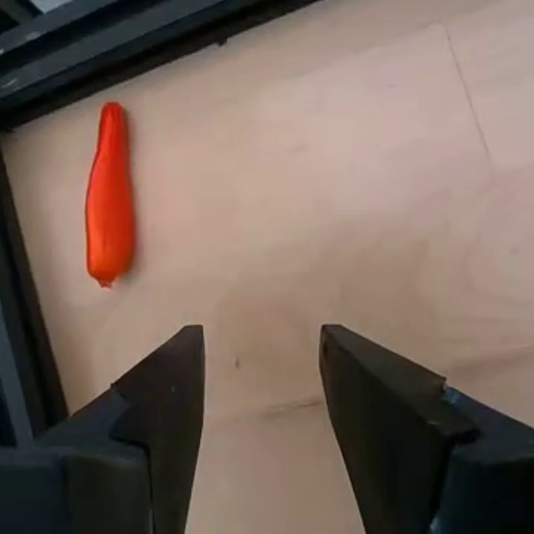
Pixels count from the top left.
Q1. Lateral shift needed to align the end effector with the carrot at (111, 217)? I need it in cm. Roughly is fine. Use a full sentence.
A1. Lining my fingers up with the carrot at (111, 217) takes a sideways move of 4 centimeters left.

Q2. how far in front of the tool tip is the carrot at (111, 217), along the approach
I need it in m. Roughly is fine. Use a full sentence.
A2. The carrot at (111, 217) lies ahead of the gripper tips, along the gripper axis, by 0.05 meters.

